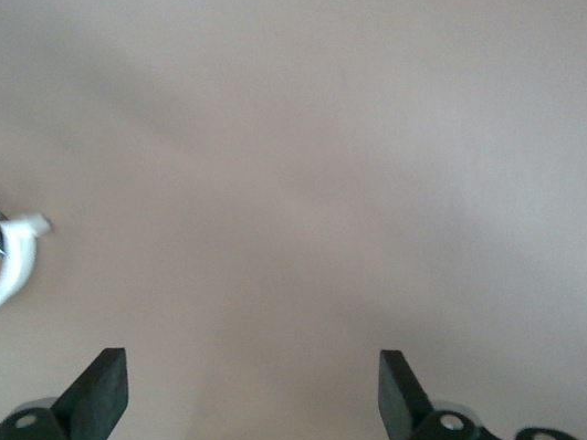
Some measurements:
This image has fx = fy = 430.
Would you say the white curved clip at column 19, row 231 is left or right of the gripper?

From what I can see, left.

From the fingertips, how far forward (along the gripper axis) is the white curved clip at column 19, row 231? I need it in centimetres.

The white curved clip at column 19, row 231 is 23 centimeters ahead.

